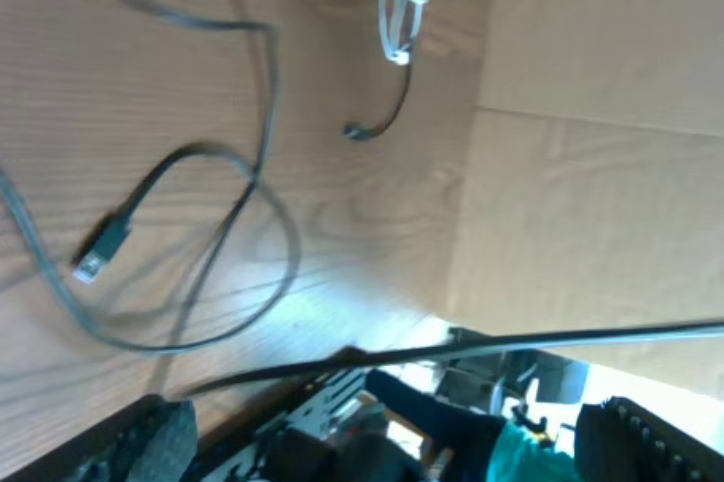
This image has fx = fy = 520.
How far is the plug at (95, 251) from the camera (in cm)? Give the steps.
Real size ≈ 4.5 cm
Opposite edges: (76, 278), (122, 217)
Apparent size = √((122 - 76)² + (278 - 217)²) = 76 px
Distance = focal length × real size / apparent size = 520 × 4.5 / 76 = 30.8 cm
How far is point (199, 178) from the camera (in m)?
0.381
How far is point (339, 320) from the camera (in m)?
0.638
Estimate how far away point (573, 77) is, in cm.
82.2
